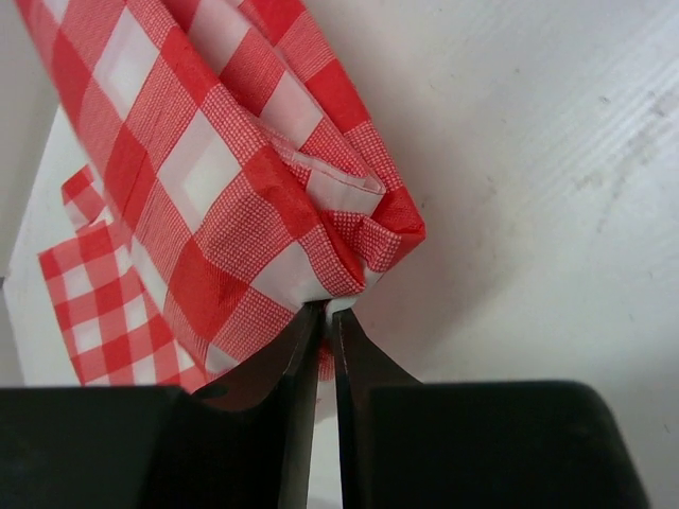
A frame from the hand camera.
Query: Report the depth value at the surface at <129, 90>. [cm] Use a full sentence.
Result: Looking through the camera, the surface at <129, 90> is about 16.9 centimeters away.
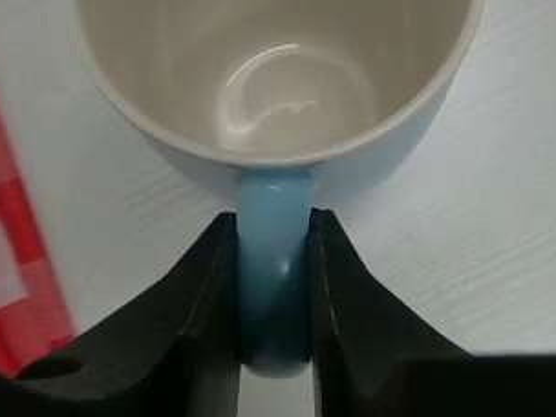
Query: Report the depth value at the surface at <174, 222>. [cm] Use a full sentence.
Result: Looking through the camera, the surface at <174, 222> is about 25.9 centimeters away.
